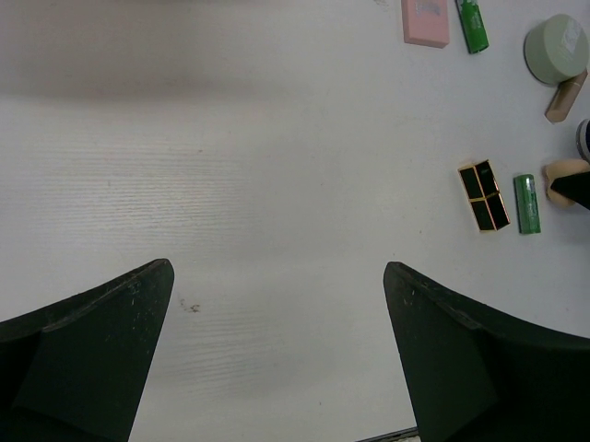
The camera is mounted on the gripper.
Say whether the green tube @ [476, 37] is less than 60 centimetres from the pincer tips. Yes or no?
Yes.
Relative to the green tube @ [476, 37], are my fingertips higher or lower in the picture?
Lower.
